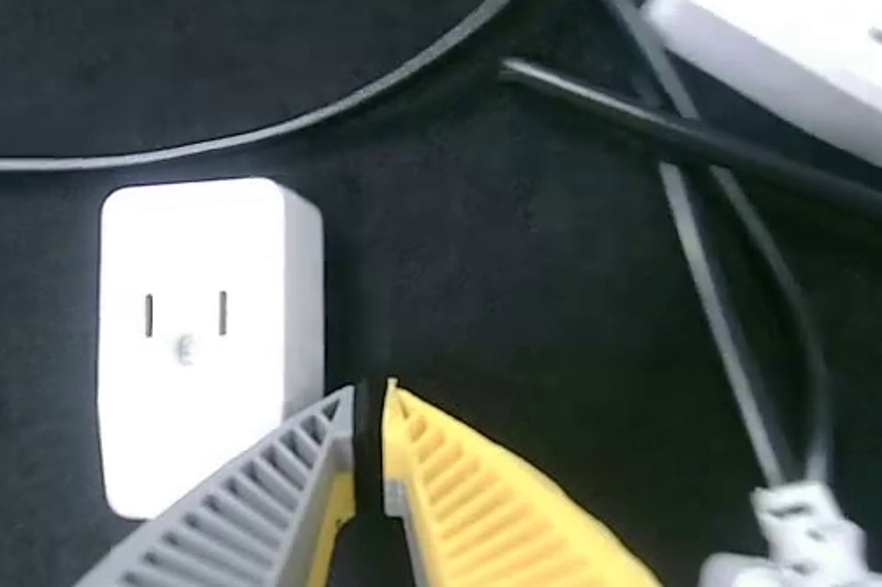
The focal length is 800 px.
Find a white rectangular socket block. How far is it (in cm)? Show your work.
Location: (211, 263)
Endpoints: (99, 348), (323, 348)
Span in the image = 323 − 99 = 224 px
Actual span ≈ 3.2 cm
Depth = focal length × actual span / span in the image = 800 × 3.2 / 224 = 11.4 cm
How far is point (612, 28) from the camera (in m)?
0.134
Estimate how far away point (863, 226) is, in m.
0.131
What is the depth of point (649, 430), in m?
0.129
